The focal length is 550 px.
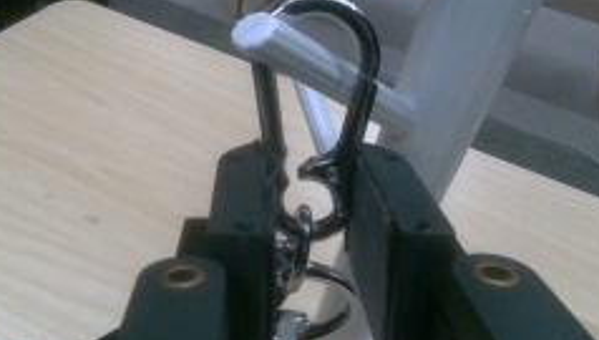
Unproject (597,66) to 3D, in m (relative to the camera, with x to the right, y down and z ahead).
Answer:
(1.008, -0.352, 1.917)

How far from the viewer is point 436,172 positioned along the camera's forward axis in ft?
0.427

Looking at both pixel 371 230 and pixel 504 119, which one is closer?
pixel 371 230

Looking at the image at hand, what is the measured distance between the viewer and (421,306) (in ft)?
0.260

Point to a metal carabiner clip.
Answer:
(318, 119)

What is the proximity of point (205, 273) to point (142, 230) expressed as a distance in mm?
268

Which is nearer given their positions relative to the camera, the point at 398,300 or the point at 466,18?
the point at 398,300

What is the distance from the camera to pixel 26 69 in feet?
1.370

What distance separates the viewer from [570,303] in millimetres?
337

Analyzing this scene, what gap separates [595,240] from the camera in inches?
14.94

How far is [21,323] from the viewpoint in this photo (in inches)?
10.63

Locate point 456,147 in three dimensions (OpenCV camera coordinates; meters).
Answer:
(0.036, -0.005, 0.129)

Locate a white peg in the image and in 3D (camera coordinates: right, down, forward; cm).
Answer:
(318, 64), at (0.3, -1.5, 7.9)

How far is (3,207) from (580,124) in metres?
1.664

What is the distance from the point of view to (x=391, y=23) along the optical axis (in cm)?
189.7

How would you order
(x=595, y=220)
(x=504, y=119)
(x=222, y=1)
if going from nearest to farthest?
(x=595, y=220), (x=504, y=119), (x=222, y=1)

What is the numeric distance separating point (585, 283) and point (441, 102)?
0.286 metres

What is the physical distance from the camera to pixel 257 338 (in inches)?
3.10

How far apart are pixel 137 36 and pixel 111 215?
8.28 inches
